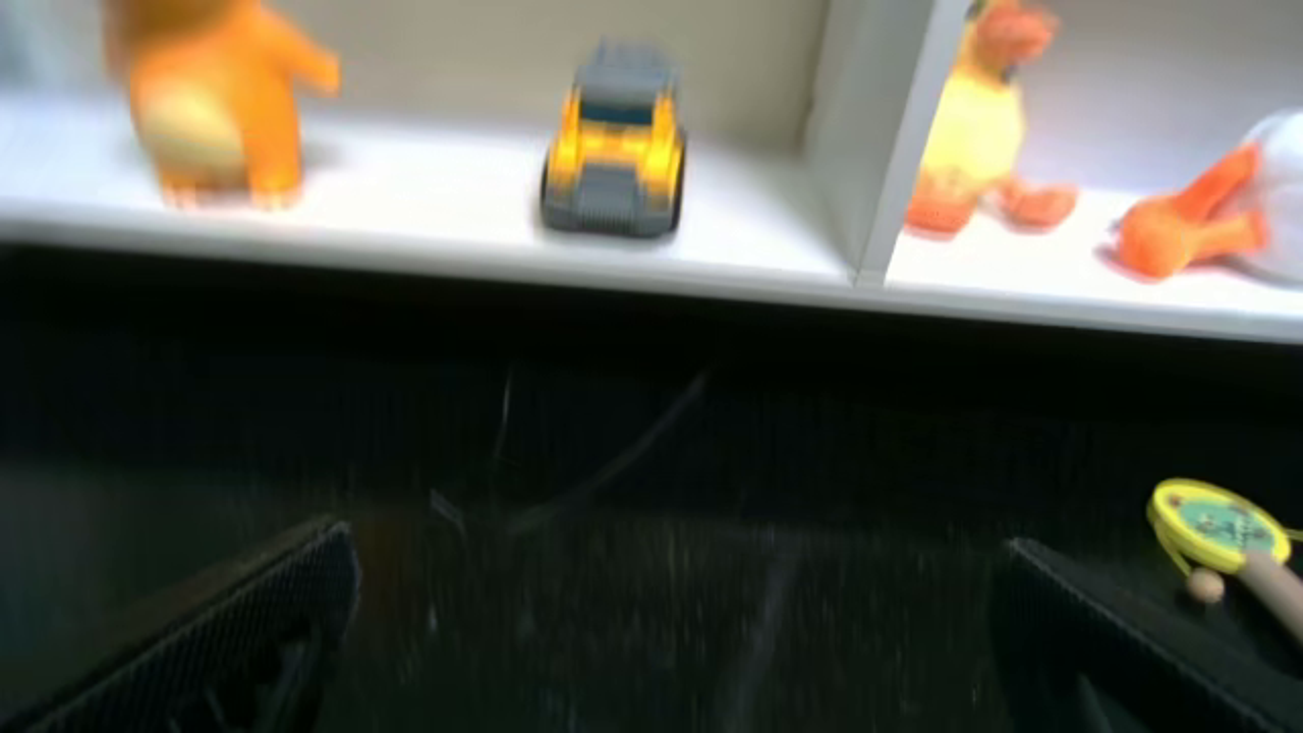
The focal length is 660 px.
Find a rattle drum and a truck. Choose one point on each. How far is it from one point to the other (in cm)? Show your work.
Rattle drum: pixel (1218, 536), depth ≈ 30.4 cm
Truck: pixel (615, 161), depth ≈ 29.5 cm
Offset across the image ≈ 32.8 cm
Depth offset = 30.4 - 29.5 = 0.9 cm
Straight-line distance = sqrt(offset across the image^2 + depth offset^2) = sqrt(32.8^2 + 0.9^2) = 32.8 cm
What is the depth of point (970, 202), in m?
0.356
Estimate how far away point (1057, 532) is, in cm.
30.9
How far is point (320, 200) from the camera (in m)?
0.321
